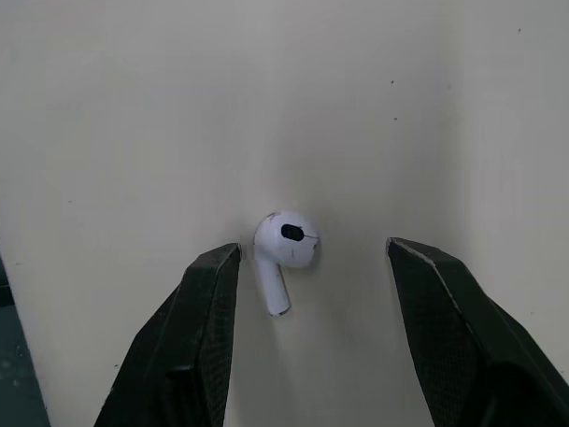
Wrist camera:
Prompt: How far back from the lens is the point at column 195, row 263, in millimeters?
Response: 84 mm

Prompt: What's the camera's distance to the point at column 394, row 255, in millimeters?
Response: 106 mm

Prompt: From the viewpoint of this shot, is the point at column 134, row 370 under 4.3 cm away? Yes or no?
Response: no

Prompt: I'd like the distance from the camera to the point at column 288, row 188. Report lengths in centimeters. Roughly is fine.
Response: 11 cm

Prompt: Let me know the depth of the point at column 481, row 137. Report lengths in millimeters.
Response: 110 mm

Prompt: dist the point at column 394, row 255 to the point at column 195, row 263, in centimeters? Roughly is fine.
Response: 6 cm

